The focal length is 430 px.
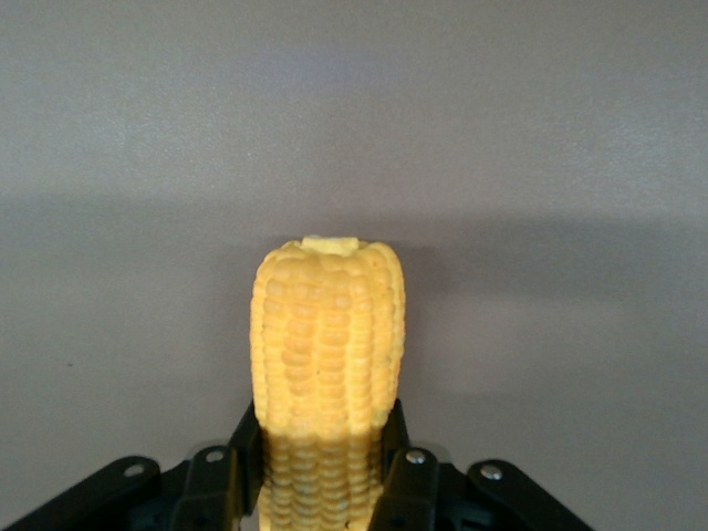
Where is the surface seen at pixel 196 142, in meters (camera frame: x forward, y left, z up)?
(0.155, 0.058, 0.045)

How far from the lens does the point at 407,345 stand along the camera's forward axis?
16.5 cm

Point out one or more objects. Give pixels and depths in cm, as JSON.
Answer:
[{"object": "corn", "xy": [329, 365], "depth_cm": 12.1}]

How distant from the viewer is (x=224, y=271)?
0.532 feet

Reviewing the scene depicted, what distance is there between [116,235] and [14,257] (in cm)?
4.2

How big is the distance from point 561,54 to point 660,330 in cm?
10.7

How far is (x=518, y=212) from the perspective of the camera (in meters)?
0.154

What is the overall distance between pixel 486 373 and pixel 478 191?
69mm

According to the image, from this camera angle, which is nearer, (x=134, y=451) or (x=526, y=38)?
(x=526, y=38)

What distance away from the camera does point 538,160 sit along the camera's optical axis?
151mm

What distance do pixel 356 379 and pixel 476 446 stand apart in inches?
3.06

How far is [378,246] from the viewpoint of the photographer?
13.6cm

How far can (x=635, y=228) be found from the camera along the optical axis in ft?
0.505

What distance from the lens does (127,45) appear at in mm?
150

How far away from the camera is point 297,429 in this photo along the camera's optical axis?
125 millimetres

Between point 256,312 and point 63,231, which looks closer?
point 256,312

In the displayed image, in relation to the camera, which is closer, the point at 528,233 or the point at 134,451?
the point at 528,233

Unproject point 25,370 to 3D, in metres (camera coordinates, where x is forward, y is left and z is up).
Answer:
(0.172, 0.135, -0.042)
